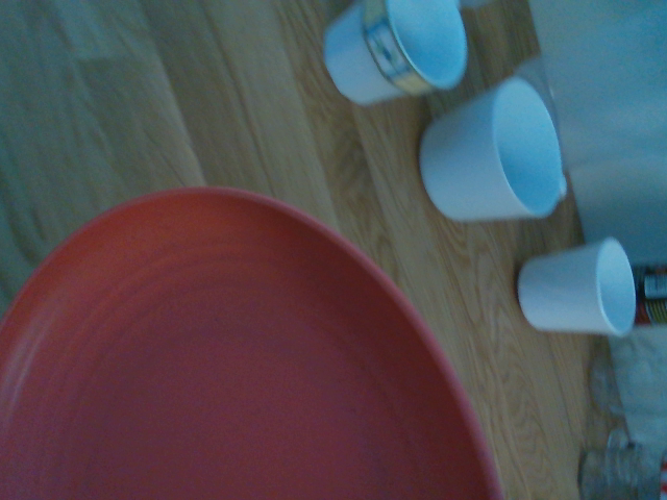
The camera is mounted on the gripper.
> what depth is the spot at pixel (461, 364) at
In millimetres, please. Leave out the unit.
542
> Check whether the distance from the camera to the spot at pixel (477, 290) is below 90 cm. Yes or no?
yes
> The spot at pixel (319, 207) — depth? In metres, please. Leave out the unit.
0.445
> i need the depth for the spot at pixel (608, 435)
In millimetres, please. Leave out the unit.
723
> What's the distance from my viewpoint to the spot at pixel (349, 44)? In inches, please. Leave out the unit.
17.4
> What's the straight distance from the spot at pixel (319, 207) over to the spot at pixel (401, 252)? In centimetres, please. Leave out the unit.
9.1
